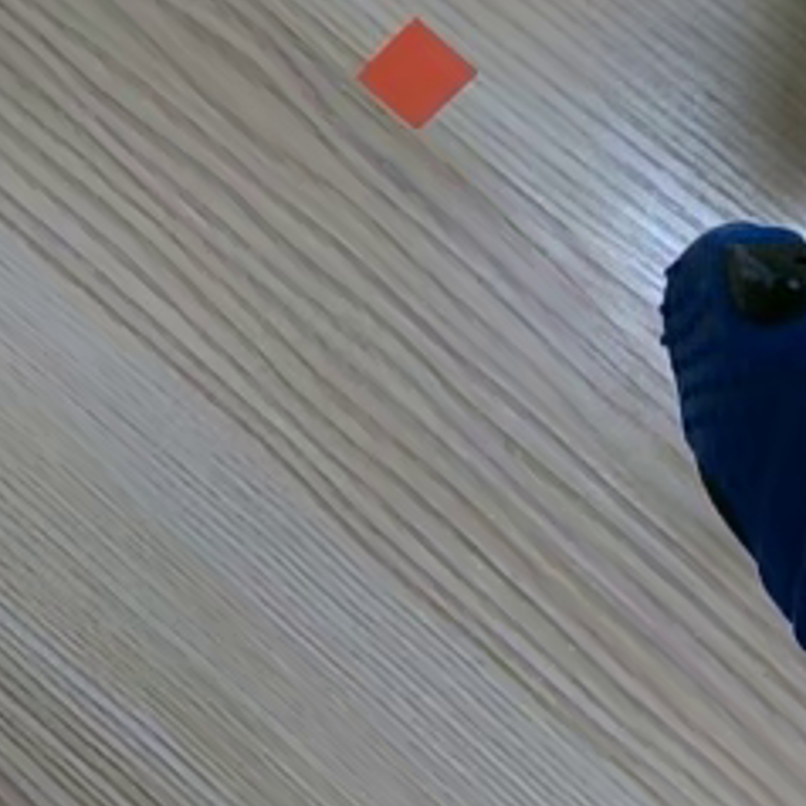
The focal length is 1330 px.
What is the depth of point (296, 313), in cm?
29.6
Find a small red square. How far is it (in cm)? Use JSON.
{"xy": [418, 72], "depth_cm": 31.1}
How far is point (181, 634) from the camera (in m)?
0.279
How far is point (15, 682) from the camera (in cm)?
27.5
